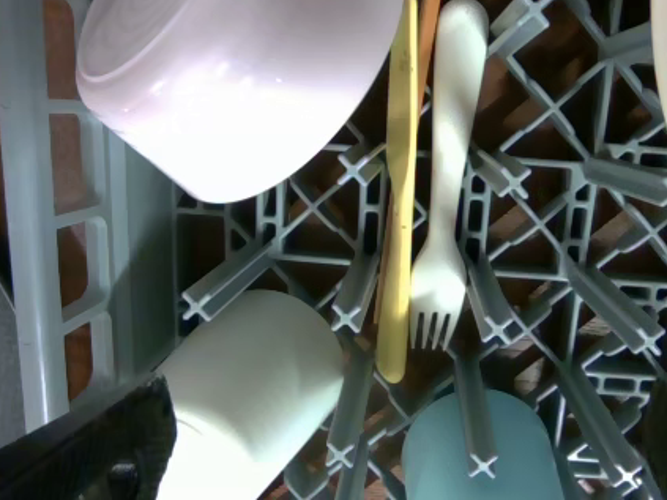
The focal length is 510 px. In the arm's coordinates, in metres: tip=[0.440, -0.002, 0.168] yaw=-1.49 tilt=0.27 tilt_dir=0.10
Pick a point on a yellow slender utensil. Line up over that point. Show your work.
Yellow slender utensil: pixel (401, 186)
Going straight down, the gripper lands at: (413, 244)
Gap right in the picture ≈ -0.006 m
Gap up in the picture ≈ 0.026 m
Picture right, in the arm's axes = (cos(yaw), sin(yaw)) = (cos(-1.49), sin(-1.49)) = (0.081, -0.997)
Picture up, in the arm's axes = (-sin(yaw), cos(yaw)) = (0.997, 0.081)
Move = gap right * picture right + gap up * picture up = -0.006 * (0.081, -0.997) + 0.026 * (0.997, 0.081) = (0.025, 0.008) m
Target = tip + move = (0.440, -0.002) + (0.025, 0.008) = (0.465, 0.006) m
Length of the move = sqrt(0.025^2 + 0.008^2) = 0.026 m
Lined up before moving (within 0.02 m)? 0.026 >= 0.02, so no
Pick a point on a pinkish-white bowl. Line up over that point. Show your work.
Pinkish-white bowl: pixel (243, 65)
Going straight down, the gripper lands at: (413, 244)
Gap right in the picture ≈ -0.046 m
Gap up in the picture ≈ 0.066 m
Picture right, in the arm's axes = (cos(yaw), sin(yaw)) = (cos(-1.49), sin(-1.49)) = (0.081, -0.997)
Picture up, in the arm's axes = (-sin(yaw), cos(yaw)) = (0.997, 0.081)
Move = gap right * picture right + gap up * picture up = -0.046 * (0.081, -0.997) + 0.066 * (0.997, 0.081) = (0.062, 0.051) m
Target = tip + move = (0.440, -0.002) + (0.062, 0.051) = (0.502, 0.049) m
Length of the move = sqrt(0.062^2 + 0.051^2) = 0.080 m
Lined up before moving (within 0.02 m)? 0.080 >= 0.02, so no
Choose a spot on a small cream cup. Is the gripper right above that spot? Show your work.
Small cream cup: pixel (249, 391)
Going straight down, the gripper lands at: (413, 244)
Gap right in the picture ≈ -0.060 m
Gap up in the picture ≈ -0.047 m
Picture right, in the arm's axes = (cos(yaw), sin(yaw)) = (cos(-1.49), sin(-1.49)) = (0.081, -0.997)
Picture up, in the arm's axes = (-sin(yaw), cos(yaw)) = (0.997, 0.081)
Move = gap right * picture right + gap up * picture up = -0.060 * (0.081, -0.997) + (-0.047) * (0.997, 0.081) = (-0.052, 0.056) m
Target = tip + move = (0.440, -0.002) + (-0.052, 0.056) = (0.388, 0.054) m
Length of the move = sqrt((-0.052)^2 + 0.056^2) = 0.076 m
Lined up (within 0.02 m)? 0.076 >= 0.02, so no
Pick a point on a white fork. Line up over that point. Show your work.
White fork: pixel (447, 201)
Going straight down, the gripper lands at: (413, 244)
Gap right in the picture ≈ 0.015 m
Gap up in the picture ≈ 0.018 m
Picture right, in the arm's axes = (cos(yaw), sin(yaw)) = (cos(-1.49), sin(-1.49)) = (0.081, -0.997)
Picture up, in the arm's axes = (-sin(yaw), cos(yaw)) = (0.997, 0.081)
Move = gap right * picture right + gap up * picture up = 0.015 * (0.081, -0.997) + 0.018 * (0.997, 0.081) = (0.019, -0.013) m
Target = tip + move = (0.440, -0.002) + (0.019, -0.013) = (0.459, -0.015) m
Length of the move = sqrt(0.019^2 + (-0.013)^2) = 0.023 m
Lined up before moving (within 0.02 m)? 0.023 >= 0.02, so no
